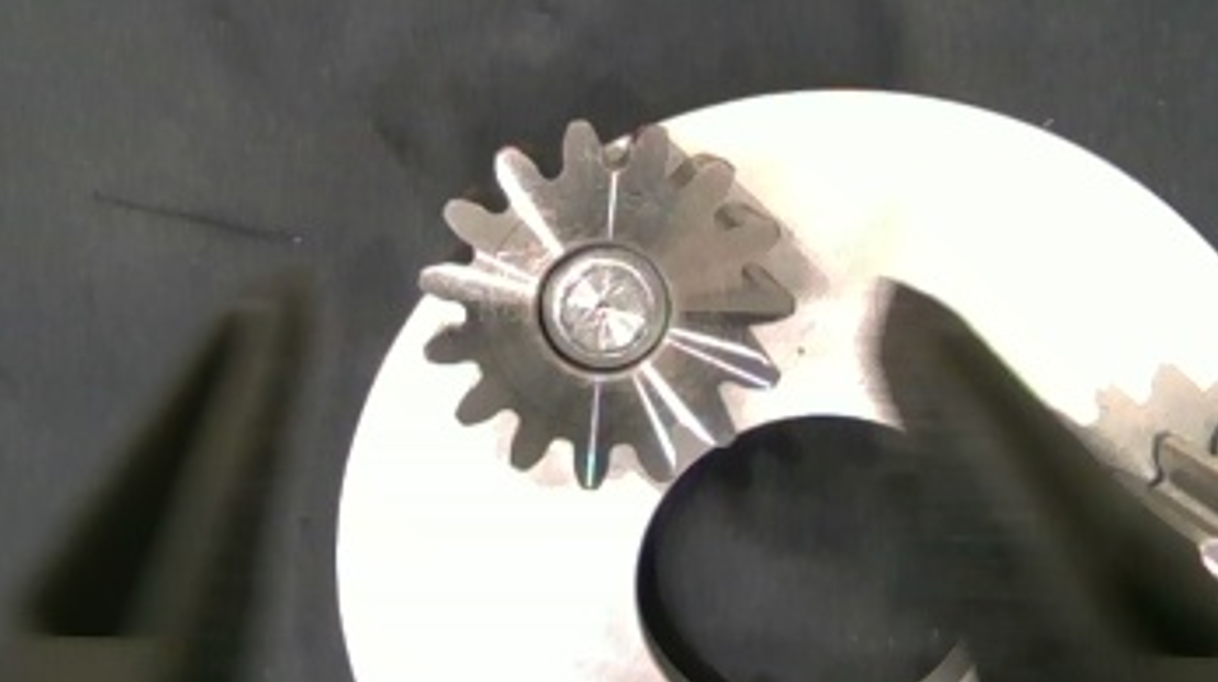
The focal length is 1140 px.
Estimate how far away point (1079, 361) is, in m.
0.150
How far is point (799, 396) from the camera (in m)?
0.151
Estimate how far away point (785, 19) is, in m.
0.151
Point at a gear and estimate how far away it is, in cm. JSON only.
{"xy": [614, 292], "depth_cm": 13.3}
